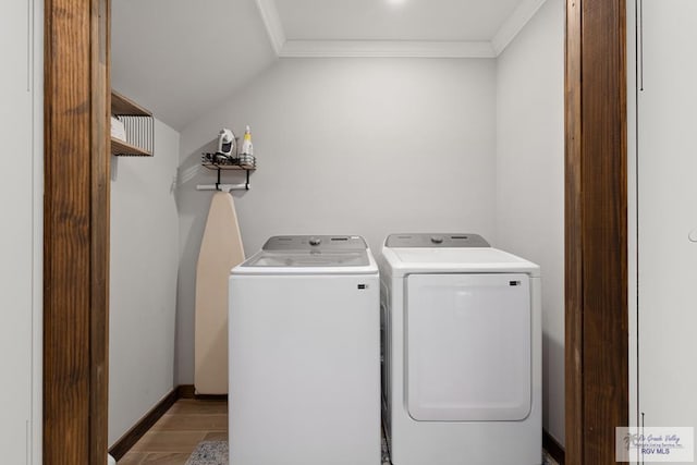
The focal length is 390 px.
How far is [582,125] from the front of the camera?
3.16 feet

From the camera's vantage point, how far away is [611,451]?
3.09ft

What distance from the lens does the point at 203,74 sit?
2299 millimetres

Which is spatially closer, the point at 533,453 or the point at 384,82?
the point at 533,453

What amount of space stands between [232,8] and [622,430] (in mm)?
2235

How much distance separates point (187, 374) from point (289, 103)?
198cm

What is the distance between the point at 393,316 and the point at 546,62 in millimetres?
1521

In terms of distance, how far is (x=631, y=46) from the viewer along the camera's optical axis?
36.4 inches

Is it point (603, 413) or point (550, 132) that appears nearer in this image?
point (603, 413)

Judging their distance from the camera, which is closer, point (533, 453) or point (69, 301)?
point (69, 301)

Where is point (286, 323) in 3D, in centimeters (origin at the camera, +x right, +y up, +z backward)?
(-28, -41, -177)

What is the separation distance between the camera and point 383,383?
2.24 meters

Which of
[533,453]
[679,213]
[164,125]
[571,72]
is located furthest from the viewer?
[164,125]

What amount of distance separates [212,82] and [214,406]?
2053mm

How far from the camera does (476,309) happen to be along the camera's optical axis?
1.81 metres

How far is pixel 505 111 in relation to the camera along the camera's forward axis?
259 cm

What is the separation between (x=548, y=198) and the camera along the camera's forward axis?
204 centimetres

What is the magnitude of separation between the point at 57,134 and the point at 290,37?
205 cm

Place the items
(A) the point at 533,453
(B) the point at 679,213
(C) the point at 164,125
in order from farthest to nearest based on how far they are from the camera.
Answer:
(C) the point at 164,125 → (A) the point at 533,453 → (B) the point at 679,213

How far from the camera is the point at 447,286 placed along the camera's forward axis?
1812 millimetres

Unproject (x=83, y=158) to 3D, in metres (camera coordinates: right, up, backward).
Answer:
(-0.63, 0.18, -0.94)

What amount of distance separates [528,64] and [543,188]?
741 millimetres

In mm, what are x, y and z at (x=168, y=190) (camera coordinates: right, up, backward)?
(-1160, 273, -2541)
